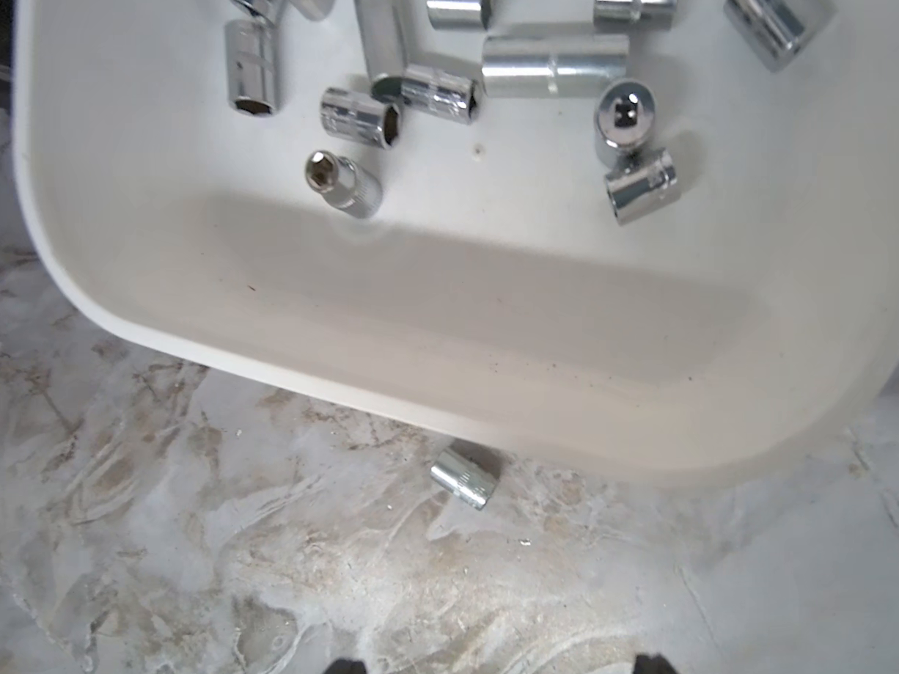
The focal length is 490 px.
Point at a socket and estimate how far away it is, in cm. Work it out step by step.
Position in the image: (468, 472)
Edge pixels: (440, 452), (496, 487)
Apparent size = sqrt((496 - 440)^2 + (487 - 452)^2) = 66 px
True size: about 2.5 cm
Distance from the camera = focal length * true size / apparent size = 490 * 2.5 / 66 = 18.6 cm
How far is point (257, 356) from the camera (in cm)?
14.1
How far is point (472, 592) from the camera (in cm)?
20.5
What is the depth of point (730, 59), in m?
0.160
